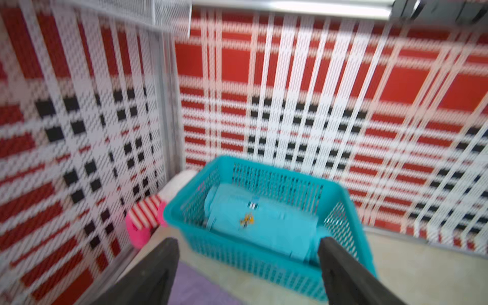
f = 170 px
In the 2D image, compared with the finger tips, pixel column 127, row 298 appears lower.
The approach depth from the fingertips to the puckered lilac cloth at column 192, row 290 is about 9.6 cm.
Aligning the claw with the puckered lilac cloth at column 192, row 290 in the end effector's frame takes 9.2 cm left and 24.2 cm down.
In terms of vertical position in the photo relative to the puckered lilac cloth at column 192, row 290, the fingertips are further up.
